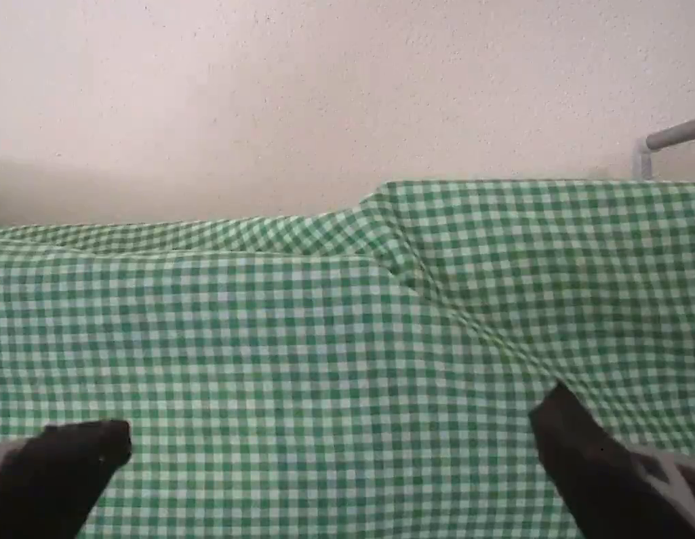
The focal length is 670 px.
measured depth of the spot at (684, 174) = 554 millimeters
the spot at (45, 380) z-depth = 239 millimeters
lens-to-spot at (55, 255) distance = 242 millimeters
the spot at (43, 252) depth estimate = 244 millimeters
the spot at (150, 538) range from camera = 232 millimeters
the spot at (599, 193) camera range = 244 millimeters
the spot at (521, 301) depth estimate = 232 millimeters
